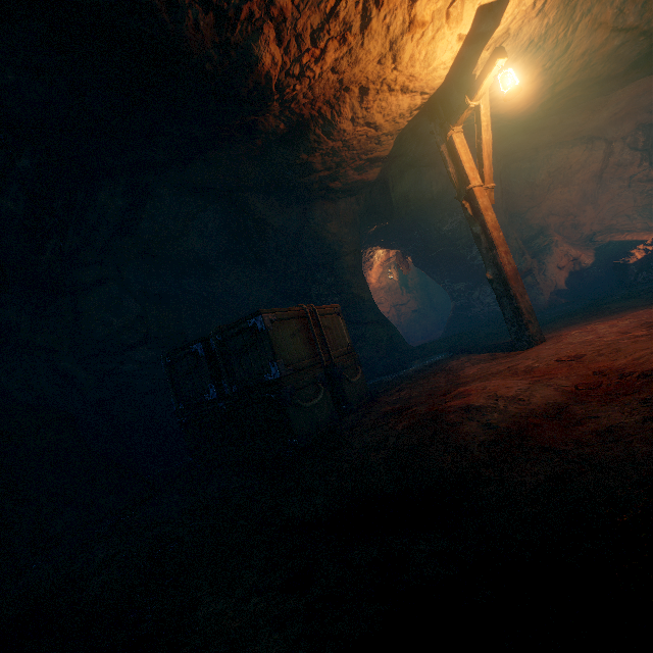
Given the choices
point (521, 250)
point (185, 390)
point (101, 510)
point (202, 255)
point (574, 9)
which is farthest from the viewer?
point (521, 250)

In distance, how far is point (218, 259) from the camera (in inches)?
318

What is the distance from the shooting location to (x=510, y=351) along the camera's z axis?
5.85m

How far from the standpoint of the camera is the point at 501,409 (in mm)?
2709

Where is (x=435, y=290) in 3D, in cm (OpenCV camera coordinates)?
(691, -230, 2075)

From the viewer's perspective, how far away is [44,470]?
358cm

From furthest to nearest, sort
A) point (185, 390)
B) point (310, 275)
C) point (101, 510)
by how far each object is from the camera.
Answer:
point (310, 275) → point (185, 390) → point (101, 510)

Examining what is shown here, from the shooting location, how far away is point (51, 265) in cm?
507

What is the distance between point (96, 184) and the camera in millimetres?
5570

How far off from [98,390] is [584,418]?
7.07 m

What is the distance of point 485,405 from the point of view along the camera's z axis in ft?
9.37

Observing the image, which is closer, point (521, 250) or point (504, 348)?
point (504, 348)

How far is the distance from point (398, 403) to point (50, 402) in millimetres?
5405

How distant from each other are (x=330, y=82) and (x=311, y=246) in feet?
16.0

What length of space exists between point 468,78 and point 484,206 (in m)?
2.18

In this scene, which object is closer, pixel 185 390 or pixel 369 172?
pixel 185 390

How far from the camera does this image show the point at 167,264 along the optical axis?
7.54 m

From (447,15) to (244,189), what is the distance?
4.84 m

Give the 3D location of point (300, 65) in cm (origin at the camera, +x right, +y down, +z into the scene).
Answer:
(-33, -327, 409)

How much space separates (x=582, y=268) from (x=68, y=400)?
1563 cm

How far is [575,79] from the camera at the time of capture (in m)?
6.72

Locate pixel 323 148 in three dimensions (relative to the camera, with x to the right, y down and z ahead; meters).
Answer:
(-0.05, -3.40, 6.23)

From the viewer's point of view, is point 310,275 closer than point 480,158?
No
